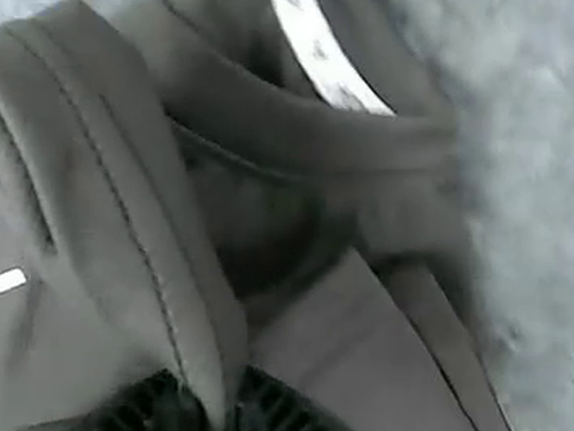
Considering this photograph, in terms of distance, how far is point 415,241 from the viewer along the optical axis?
0.635 feet

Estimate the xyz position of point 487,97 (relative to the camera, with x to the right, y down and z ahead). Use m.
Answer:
(0.054, -0.032, 0.206)

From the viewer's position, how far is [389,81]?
18.8 cm

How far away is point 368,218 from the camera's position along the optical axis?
0.622ft

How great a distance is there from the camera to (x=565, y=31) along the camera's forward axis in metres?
0.205

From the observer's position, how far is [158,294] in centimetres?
11.9

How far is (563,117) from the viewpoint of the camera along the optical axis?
0.207 meters

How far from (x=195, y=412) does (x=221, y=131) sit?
3.04 inches

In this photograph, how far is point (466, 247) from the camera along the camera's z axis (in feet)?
0.675

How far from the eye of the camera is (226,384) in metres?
0.123

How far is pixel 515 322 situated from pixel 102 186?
0.139 m

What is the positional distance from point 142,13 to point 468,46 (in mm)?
88

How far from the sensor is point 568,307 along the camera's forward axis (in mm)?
213

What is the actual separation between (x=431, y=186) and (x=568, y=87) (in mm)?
47

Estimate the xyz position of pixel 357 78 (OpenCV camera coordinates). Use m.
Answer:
(0.017, -0.033, 0.185)

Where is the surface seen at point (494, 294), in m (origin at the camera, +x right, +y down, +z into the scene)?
(0.059, 0.023, 0.211)

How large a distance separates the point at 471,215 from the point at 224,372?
10.9 cm

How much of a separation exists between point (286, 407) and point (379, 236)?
8.2 centimetres
